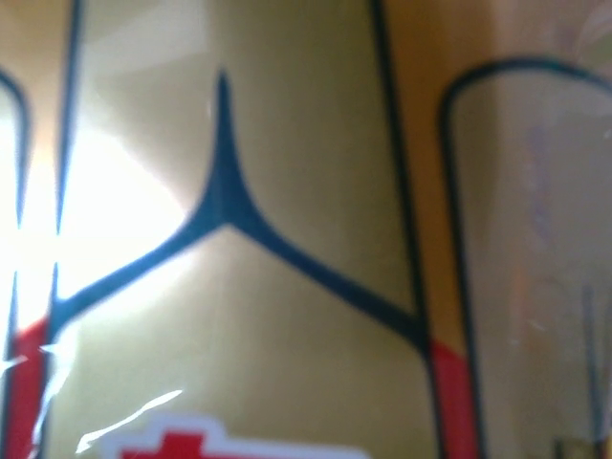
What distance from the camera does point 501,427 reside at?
5.8 centimetres

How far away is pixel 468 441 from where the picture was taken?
0.058 metres

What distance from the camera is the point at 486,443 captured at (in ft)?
0.190
